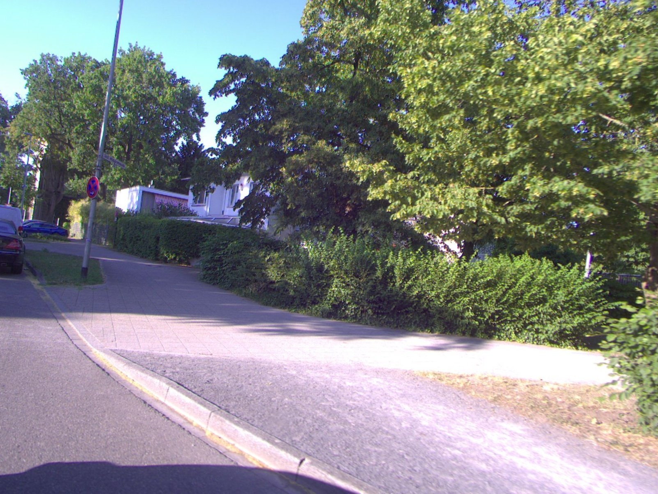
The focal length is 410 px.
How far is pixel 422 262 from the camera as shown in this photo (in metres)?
10.9

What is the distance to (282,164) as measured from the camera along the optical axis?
14.0 metres

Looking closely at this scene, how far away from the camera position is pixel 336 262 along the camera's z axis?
1014 cm

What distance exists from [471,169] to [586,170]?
116 cm

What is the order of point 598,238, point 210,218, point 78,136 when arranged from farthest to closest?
1. point 78,136
2. point 210,218
3. point 598,238

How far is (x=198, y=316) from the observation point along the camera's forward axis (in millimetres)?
8317

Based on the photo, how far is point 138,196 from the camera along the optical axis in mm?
41352

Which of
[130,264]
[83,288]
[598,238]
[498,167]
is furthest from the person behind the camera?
[130,264]

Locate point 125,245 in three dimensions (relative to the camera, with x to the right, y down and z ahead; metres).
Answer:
(-13.82, -0.05, 26.91)

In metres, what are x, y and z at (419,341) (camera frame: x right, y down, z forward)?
(1.94, 1.96, 8.79)

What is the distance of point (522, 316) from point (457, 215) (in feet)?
20.6

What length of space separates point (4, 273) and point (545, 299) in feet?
47.4

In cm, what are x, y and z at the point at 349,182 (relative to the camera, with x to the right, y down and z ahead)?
(54, -168, 1114)

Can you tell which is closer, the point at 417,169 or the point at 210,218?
the point at 417,169

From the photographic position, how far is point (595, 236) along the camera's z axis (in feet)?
16.7

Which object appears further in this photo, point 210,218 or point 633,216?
point 210,218

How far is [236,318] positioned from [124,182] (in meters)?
48.6

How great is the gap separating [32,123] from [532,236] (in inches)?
2220

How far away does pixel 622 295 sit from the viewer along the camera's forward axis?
16489 mm

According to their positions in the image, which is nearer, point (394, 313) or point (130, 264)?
point (394, 313)

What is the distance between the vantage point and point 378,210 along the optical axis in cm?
1103

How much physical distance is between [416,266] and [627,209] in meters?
5.24

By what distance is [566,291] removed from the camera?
10.2 m
